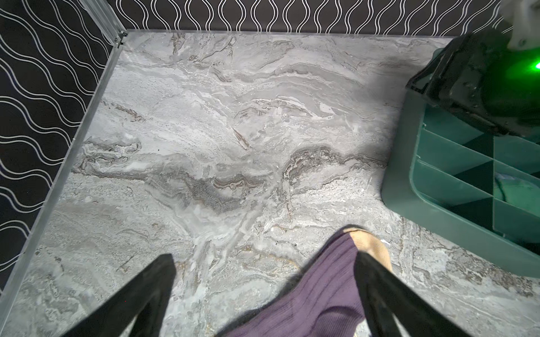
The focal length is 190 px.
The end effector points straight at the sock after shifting 8 centimetres right and 20 centimetres down.
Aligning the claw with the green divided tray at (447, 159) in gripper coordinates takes 32 centimetres right and 6 centimetres down.
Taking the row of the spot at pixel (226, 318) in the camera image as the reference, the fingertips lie above it.
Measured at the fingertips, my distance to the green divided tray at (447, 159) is 40 centimetres.
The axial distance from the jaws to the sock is 8 centimetres.
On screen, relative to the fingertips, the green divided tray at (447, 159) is higher.
